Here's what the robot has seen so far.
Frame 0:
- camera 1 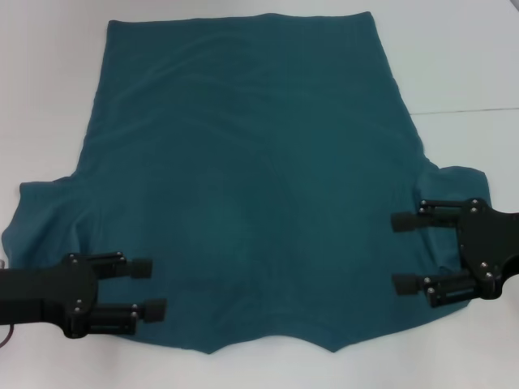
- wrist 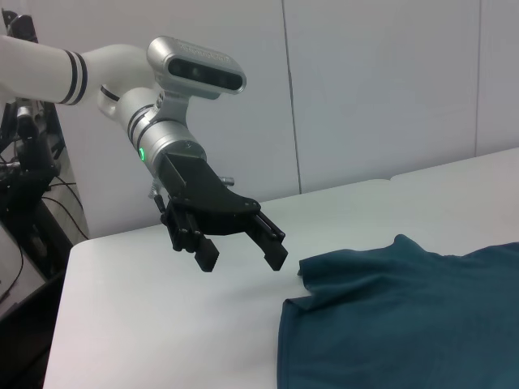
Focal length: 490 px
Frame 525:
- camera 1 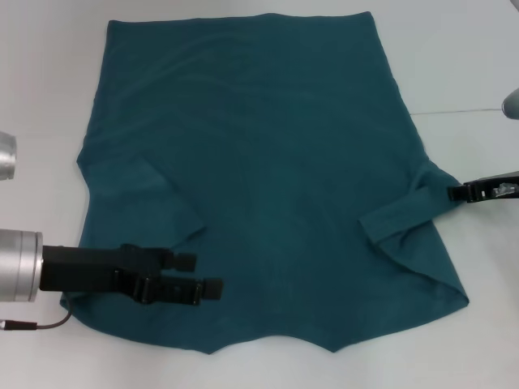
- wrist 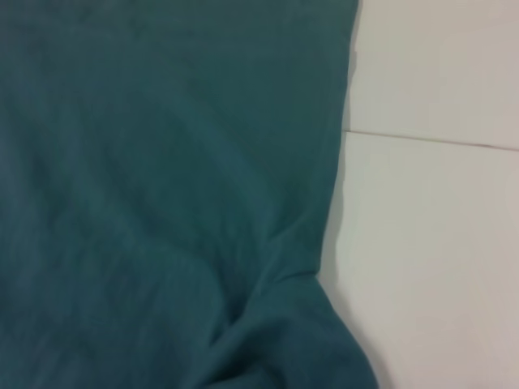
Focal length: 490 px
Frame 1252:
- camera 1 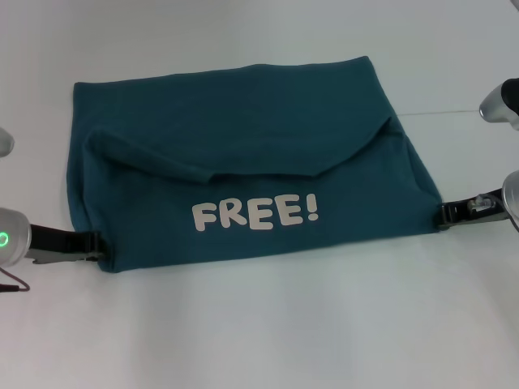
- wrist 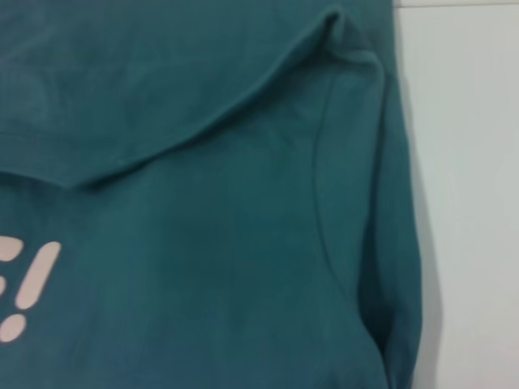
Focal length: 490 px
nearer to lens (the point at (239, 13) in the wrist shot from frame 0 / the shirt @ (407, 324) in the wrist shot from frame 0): The shirt @ (407, 324) in the wrist shot from frame 0
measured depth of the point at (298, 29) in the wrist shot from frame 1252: 29 cm
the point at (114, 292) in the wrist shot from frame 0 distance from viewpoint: 66 cm
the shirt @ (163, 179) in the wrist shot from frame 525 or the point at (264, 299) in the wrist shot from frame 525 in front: The point at (264, 299) in the wrist shot from frame 525
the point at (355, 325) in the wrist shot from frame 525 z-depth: 22 cm
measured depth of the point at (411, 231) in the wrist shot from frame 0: 71 cm
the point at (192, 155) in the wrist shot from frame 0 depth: 49 cm
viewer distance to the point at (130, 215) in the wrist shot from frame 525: 26 cm
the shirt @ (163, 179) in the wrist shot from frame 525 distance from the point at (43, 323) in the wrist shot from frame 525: 10 cm
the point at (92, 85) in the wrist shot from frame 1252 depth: 30 cm
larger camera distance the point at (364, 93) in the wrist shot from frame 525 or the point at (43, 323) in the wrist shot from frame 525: The point at (364, 93) in the wrist shot from frame 525
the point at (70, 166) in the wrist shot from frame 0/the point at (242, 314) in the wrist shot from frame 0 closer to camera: The point at (242, 314) in the wrist shot from frame 0
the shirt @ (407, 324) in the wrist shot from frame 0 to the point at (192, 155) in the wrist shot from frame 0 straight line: 28 cm
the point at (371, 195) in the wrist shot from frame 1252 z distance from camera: 23 cm
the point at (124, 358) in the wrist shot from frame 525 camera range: 21 cm
